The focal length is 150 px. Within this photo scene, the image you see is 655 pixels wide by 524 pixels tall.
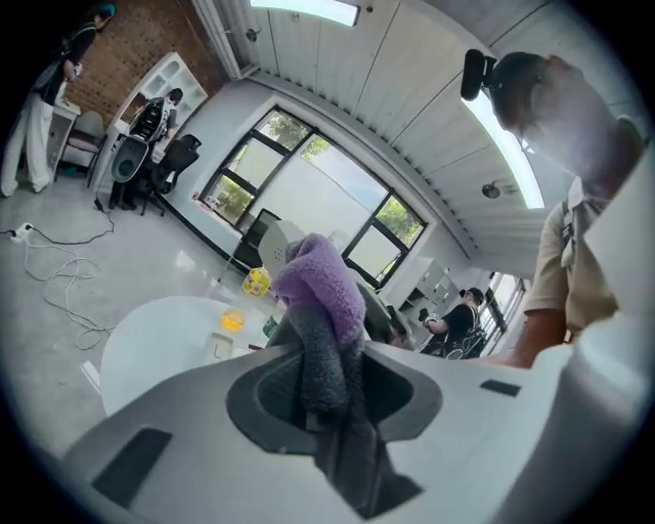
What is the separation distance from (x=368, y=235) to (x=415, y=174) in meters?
1.30

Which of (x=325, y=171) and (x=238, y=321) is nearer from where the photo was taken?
(x=238, y=321)

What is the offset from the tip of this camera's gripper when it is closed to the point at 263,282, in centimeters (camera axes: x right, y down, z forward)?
(-17.9, -0.1, 27.2)

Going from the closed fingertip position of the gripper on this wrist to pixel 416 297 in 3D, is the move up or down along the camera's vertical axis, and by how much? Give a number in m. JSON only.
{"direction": "down", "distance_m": 0.463}

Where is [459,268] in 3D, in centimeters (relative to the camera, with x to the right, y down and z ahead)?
(268.8, 11.5, 263.7)

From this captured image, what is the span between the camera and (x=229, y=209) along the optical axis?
231.4 centimetres

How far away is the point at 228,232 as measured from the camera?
2045mm

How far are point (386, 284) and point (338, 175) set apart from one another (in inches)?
82.14

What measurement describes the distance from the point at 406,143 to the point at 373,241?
64.85 inches

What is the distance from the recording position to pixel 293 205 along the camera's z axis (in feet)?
7.88

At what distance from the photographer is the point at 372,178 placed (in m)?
2.47

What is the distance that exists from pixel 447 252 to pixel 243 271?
142.91 inches

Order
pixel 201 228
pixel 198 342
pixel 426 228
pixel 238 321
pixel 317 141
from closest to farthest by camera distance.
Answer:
pixel 198 342, pixel 238 321, pixel 201 228, pixel 317 141, pixel 426 228

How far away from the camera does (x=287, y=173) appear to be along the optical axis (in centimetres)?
230.5

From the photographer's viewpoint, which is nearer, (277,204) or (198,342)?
(198,342)

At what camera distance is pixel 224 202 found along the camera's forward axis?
2284 mm

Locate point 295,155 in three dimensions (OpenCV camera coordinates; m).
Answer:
(-0.568, -1.821, 2.250)

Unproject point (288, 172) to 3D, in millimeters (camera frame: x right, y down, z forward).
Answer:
(-681, -1512, 2304)

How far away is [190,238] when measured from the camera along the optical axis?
179.4 cm

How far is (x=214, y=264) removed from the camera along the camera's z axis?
1.78 metres

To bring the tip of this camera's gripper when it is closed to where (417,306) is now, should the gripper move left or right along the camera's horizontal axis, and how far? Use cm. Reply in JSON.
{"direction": "right", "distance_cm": 131.8}

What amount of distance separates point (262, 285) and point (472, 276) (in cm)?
401.9

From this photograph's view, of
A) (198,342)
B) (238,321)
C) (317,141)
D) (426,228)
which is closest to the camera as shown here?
(198,342)

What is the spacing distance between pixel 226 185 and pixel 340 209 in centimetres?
204.1

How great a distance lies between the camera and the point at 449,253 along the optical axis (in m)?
2.56

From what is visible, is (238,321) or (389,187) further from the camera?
(389,187)

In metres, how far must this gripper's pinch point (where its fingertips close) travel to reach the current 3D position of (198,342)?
0.38
